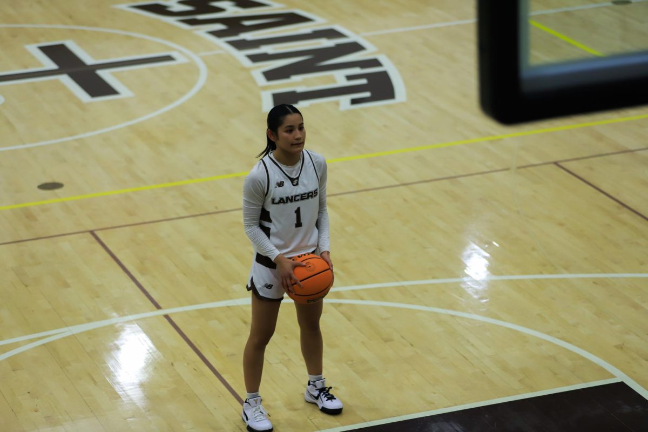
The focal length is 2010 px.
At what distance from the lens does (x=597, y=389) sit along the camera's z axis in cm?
1223

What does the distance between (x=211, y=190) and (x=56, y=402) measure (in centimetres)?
607

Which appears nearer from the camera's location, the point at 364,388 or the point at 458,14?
the point at 364,388

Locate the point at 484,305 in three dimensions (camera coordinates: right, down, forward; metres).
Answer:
(1.14, 0.64, 14.21)

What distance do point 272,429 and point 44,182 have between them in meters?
7.32

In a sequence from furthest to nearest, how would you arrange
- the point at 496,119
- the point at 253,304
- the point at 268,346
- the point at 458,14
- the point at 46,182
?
1. the point at 458,14
2. the point at 46,182
3. the point at 268,346
4. the point at 253,304
5. the point at 496,119

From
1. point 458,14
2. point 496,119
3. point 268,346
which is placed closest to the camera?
point 496,119

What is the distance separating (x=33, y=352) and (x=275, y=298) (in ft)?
9.60

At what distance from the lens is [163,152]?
64.6 ft

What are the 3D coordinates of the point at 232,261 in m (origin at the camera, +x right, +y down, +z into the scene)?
(-0.71, 0.35, 15.62)

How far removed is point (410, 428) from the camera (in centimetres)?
1155

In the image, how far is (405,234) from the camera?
16359mm

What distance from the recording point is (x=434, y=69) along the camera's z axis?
24250 mm

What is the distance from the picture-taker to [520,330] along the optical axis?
13586 millimetres

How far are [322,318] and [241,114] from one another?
7.70m

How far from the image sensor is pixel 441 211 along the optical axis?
17.1 meters

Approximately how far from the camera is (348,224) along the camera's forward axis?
54.9ft

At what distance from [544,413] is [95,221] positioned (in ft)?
20.2

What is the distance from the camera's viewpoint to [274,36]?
87.7 feet

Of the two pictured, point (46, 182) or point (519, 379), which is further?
point (46, 182)

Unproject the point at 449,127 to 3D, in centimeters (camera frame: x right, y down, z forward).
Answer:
(130, -92, 2083)

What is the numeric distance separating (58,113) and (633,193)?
6.91 metres

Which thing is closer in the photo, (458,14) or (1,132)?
(1,132)
